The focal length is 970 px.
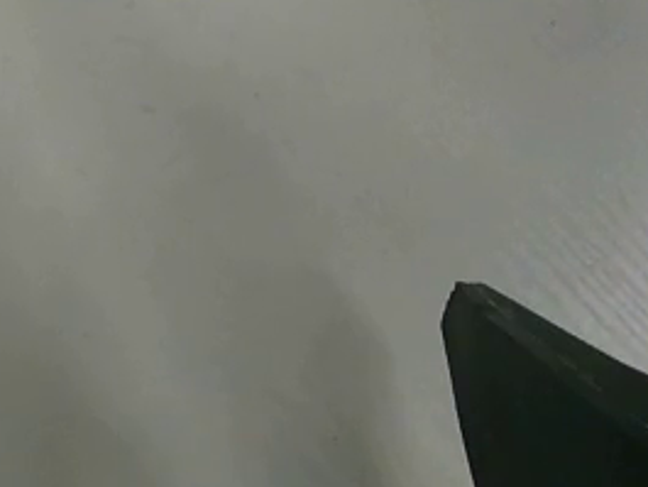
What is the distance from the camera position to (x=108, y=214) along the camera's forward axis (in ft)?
0.678

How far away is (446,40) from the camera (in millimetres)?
209

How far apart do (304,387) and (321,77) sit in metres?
0.066

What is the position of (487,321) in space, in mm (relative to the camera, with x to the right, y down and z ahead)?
(21, 10, 131)

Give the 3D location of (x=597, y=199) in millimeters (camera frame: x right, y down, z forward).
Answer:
(54, -9, 202)

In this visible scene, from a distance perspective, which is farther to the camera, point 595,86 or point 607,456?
point 595,86

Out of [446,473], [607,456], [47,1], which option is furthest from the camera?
[47,1]

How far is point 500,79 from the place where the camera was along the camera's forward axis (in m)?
0.207

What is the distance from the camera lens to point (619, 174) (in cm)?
20.2

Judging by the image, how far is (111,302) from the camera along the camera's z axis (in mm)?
203

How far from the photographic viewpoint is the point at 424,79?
208 millimetres

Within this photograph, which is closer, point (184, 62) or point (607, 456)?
point (607, 456)

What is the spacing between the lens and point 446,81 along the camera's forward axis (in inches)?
8.18

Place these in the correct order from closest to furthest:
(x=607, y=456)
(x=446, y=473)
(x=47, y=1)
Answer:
1. (x=607, y=456)
2. (x=446, y=473)
3. (x=47, y=1)

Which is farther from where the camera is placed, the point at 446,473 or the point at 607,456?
the point at 446,473

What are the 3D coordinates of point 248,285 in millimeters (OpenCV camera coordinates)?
(-16, 9, 202)

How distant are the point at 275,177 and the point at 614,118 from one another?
0.071 m

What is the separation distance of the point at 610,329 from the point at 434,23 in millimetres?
73

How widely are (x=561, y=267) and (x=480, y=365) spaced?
0.070 metres

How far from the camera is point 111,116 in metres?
0.211

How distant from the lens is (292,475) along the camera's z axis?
195mm

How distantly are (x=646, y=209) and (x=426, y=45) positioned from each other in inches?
2.19

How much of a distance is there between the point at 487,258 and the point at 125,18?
0.315ft
